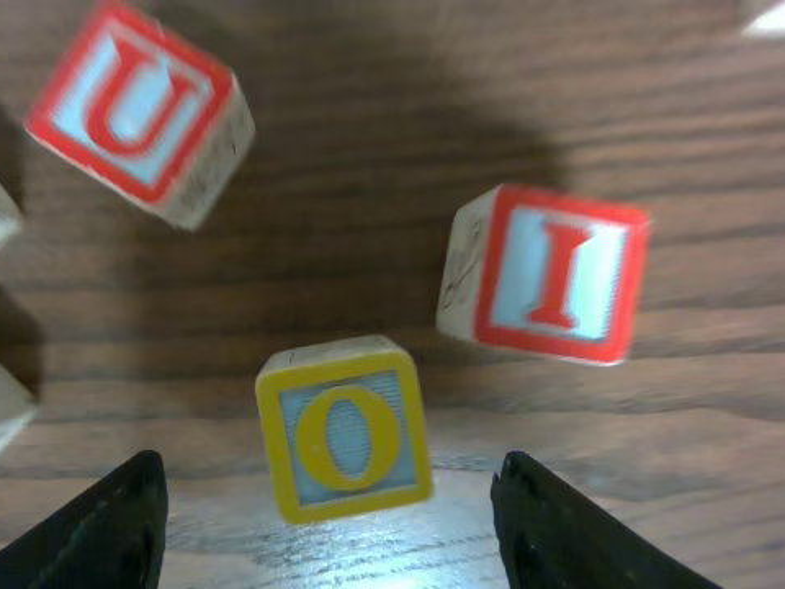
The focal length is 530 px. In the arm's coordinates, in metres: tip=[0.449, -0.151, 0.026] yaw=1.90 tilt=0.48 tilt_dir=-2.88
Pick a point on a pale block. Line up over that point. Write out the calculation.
Pale block: at (138, 115)
Going straight down, the gripper lands at: (320, 477)
Offset right in the picture ≈ -0.034 m
Offset up in the picture ≈ 0.067 m
Picture right, in the arm's axes = (cos(yaw), sin(yaw)) = (cos(1.90), sin(1.90)) = (-0.323, 0.946)
Picture up, in the arm's axes = (-sin(yaw), cos(yaw)) = (-0.946, -0.323)
Move = offset right * picture right + offset up * picture up = -0.034 * (-0.323, 0.946) + 0.067 * (-0.946, -0.323) = (-0.052, -0.054) m
Goal = tip + move = (0.449, -0.151) + (-0.052, -0.054) = (0.397, -0.205) m
Length of the move = sqrt((-0.052)^2 + (-0.054)^2) = 0.075 m
Lined up already (within 0.02 m)? 0.075 >= 0.02, so no
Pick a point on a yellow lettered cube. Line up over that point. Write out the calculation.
Yellow lettered cube: at (339, 390)
Going straight down, the gripper lands at: (320, 477)
Offset right in the picture ≈ 0.002 m
Offset up in the picture ≈ 0.016 m
Picture right, in the arm's axes = (cos(yaw), sin(yaw)) = (cos(1.90), sin(1.90)) = (-0.323, 0.946)
Picture up, in the arm's axes = (-sin(yaw), cos(yaw)) = (-0.946, -0.323)
Move = offset right * picture right + offset up * picture up = 0.002 * (-0.323, 0.946) + 0.016 * (-0.946, -0.323) = (-0.016, -0.003) m
Goal = tip + move = (0.449, -0.151) + (-0.016, -0.003) = (0.433, -0.154) m
Length of the move = sqrt((-0.016)^2 + (-0.003)^2) = 0.016 m
Lined up already (within 0.02 m)? 0.016 < 0.02, so yes
